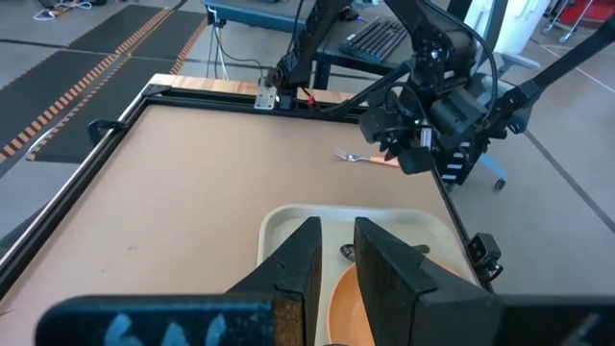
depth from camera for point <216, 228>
22.4 in
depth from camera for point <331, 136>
32.5 in
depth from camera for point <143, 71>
103.3 in
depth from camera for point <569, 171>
95.8 in
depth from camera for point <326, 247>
21.9 in
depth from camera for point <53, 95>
87.6 in
